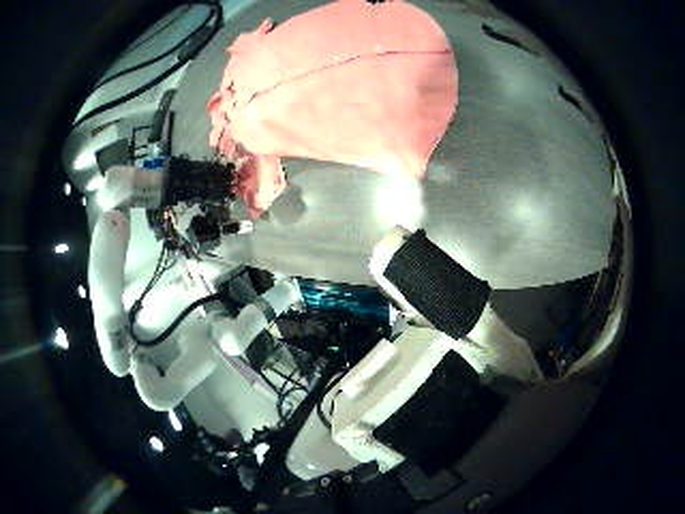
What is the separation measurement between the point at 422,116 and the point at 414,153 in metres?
0.059

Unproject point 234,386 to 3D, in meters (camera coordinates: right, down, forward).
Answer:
(-2.582, 3.371, 2.839)

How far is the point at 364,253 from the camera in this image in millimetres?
309

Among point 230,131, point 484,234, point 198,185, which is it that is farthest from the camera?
point 230,131

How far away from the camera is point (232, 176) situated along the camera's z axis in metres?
0.292

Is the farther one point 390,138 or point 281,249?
point 281,249

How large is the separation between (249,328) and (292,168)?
0.448 meters

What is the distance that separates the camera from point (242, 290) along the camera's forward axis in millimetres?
1460

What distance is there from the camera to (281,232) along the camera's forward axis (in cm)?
39.3

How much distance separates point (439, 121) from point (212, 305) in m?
1.907

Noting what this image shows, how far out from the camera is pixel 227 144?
0.351 m

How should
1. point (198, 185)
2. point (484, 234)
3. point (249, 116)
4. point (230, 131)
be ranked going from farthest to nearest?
point (230, 131) → point (249, 116) → point (198, 185) → point (484, 234)

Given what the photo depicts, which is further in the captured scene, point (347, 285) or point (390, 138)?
point (347, 285)

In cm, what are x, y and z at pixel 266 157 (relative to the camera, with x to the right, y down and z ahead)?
(-16.0, -21.8, 31.7)

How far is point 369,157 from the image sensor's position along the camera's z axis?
234 millimetres

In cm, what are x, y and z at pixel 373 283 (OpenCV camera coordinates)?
(7.6, 6.4, 32.5)

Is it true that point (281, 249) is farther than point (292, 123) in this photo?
Yes

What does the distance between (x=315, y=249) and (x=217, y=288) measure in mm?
1629

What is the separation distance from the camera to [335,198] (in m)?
0.291

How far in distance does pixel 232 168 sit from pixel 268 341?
1.903 meters

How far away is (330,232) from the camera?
1.067ft

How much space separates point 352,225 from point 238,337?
1.400 feet

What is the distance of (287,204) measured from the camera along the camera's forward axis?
1.143 feet
